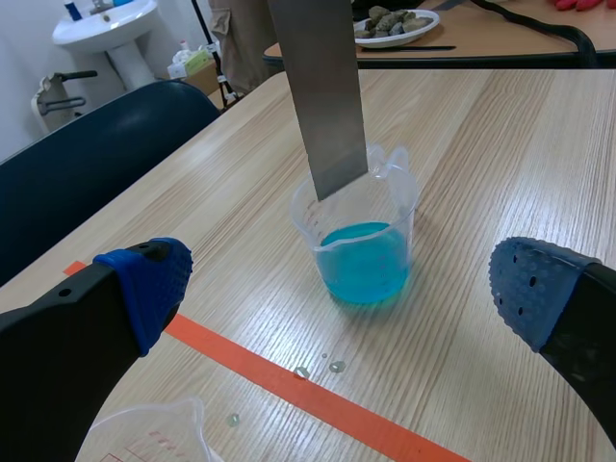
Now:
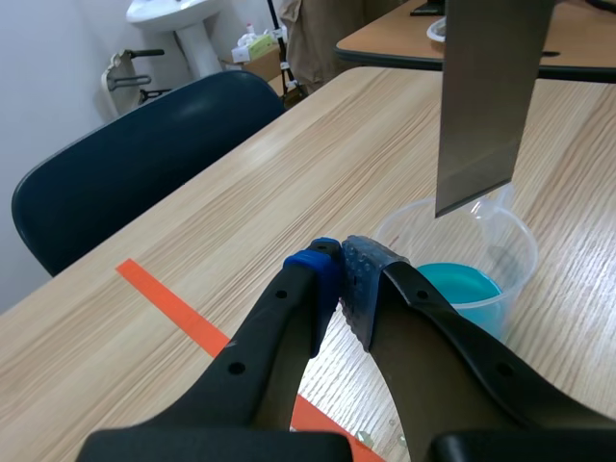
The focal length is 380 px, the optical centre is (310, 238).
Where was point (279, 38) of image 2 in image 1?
[213, 52]
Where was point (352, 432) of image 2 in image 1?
[291, 369]
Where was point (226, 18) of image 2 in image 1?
[159, 37]
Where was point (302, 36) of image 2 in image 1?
[235, 47]
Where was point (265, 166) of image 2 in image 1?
[203, 164]
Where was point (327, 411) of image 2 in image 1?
[269, 357]
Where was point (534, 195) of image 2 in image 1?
[436, 163]
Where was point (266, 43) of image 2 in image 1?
[201, 59]
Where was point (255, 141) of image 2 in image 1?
[193, 143]
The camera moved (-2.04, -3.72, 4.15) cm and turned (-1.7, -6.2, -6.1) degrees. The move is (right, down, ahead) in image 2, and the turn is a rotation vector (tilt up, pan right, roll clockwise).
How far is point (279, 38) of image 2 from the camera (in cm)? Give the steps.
Match in image 1: (213, 52)
Lens distortion: small
With the camera's turn undone = (213, 52) rotated by (1.7, 6.2, 6.1) degrees = (275, 34)
Disparity in x = 275 − 279 = -4 px, too small to triangulate
Depth ≈ 174.7 cm
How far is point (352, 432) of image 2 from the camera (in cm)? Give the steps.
Match in image 1: (291, 369)
Lens distortion: small
With the camera's turn undone = (291, 369) rotated by (1.7, 6.2, 6.1) degrees = (319, 356)
Disparity in y = 356 − 432 = -76 px
Pixels from centre = 356 − 238 = 118 px
Depth = (focal length × move down − pixels from centre × move ahead) / disparity = (380 × (-3.72) − 118 × 4.15) / (-76) = (-1413.6 − 489.7) / (-76) = -1903.3 / (-76) = 25.0 cm
